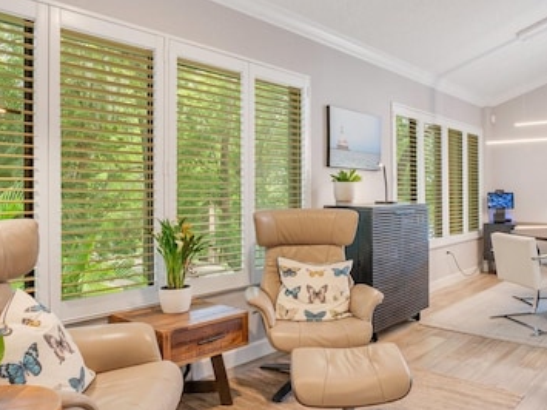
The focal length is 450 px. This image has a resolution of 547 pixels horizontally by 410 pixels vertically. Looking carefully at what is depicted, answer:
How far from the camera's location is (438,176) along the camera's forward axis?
223 inches

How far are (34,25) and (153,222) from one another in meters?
1.22

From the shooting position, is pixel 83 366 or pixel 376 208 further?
pixel 376 208

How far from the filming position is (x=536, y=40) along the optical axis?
15.8ft

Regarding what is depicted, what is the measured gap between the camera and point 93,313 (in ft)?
9.16

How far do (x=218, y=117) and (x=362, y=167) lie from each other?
1687 mm

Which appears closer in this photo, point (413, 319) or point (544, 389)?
point (544, 389)

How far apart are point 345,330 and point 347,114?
2.27m

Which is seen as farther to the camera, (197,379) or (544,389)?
(197,379)

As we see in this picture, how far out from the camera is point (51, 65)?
8.67 feet

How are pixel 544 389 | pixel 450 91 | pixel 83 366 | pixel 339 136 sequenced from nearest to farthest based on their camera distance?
1. pixel 83 366
2. pixel 544 389
3. pixel 339 136
4. pixel 450 91

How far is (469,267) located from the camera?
6.22 metres

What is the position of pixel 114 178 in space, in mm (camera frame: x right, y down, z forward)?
(-894, -159, 2875)

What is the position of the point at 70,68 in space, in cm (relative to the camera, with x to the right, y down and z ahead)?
(-107, -75, 273)

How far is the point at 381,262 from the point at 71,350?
7.78 feet

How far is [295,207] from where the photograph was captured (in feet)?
12.8

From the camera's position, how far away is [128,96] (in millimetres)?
2935

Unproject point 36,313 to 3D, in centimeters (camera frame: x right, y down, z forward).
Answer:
(-95, 45, 209)

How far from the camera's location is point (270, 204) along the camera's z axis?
3709 millimetres

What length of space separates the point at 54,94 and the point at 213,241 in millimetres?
1308

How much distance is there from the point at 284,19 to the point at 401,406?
299cm

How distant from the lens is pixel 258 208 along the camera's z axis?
3.62m

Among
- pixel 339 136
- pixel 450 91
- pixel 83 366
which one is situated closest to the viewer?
pixel 83 366
